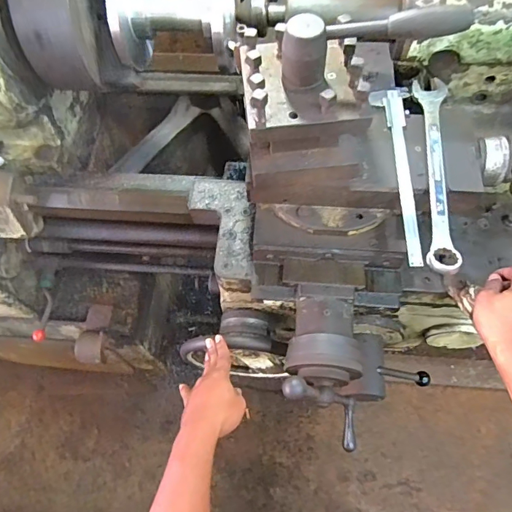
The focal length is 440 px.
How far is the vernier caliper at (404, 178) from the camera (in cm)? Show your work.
Opposite edges: (393, 89), (409, 266)
Actual size across the line of sight ≈ 23.8 cm
Apparent size = sqrt((409 - 393)^2 + (266 - 89)^2) = 178 px
Depth = focal length * actual size / apparent size = 440 * 23.8 / 178 = 58.8 cm
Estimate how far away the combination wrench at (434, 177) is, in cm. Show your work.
Opposite edges: (431, 80), (446, 274)
Actual size across the line of sight ≈ 25.6 cm
Apparent size = sqrt((446 - 431)^2 + (274 - 80)^2) = 195 px
Depth = focal length * actual size / apparent size = 440 * 25.6 / 195 = 57.8 cm
